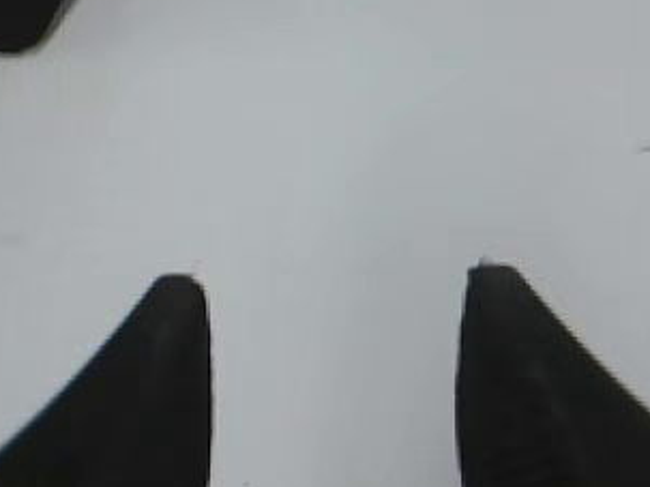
The spot at (636, 391) closer than 100 mm to the lens? Return a boolean.
false
Give the 3D distance separating the spot at (273, 181) and the spot at (507, 483). A rough figure will do.
277 mm
Depth order question: does the spot at (526, 219) come after the spot at (507, 483) going away from the camera? Return a boolean.
true
What's the camera depth reading for the spot at (389, 16)? A rough figure will do.
403 mm
Please determine how far apart the spot at (526, 219) and the spot at (541, 273) are. A rough figure will do.
20 mm
How far does the camera sit from the spot at (273, 181)? A rough figure will do.
372 mm
Can you tell how far the spot at (335, 305) is from the camera? A rough figure will do.
352 mm
